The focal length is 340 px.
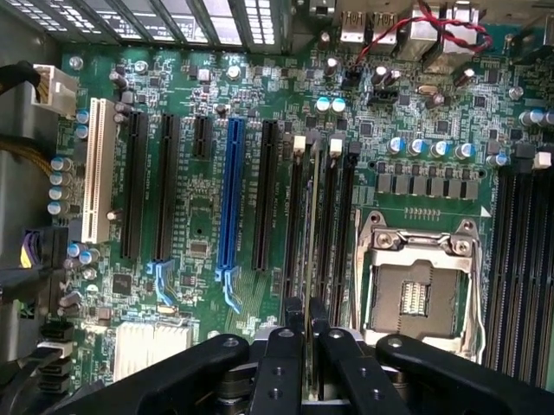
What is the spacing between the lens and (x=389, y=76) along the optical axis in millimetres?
196

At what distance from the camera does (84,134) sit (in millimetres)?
204

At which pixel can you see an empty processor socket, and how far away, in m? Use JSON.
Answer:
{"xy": [421, 277], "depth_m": 0.204}

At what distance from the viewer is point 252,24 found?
0.571 feet

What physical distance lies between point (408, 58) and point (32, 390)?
0.978ft

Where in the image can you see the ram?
(313,216)

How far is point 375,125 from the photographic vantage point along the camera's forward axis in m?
0.205

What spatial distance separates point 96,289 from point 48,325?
36mm

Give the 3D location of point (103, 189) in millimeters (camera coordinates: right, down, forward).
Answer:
(-103, -13, 202)

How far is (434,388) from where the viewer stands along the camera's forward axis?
91 mm

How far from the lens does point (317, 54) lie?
0.675 feet

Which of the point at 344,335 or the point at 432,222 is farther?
the point at 432,222

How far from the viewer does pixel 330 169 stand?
7.93 inches

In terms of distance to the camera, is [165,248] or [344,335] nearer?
[344,335]

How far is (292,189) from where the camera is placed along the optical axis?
0.204 metres

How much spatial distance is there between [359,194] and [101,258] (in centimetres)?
16.6

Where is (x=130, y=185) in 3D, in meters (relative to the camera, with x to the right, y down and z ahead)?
(-0.088, -0.016, 0.205)

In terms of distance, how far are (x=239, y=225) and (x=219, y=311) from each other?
0.182ft
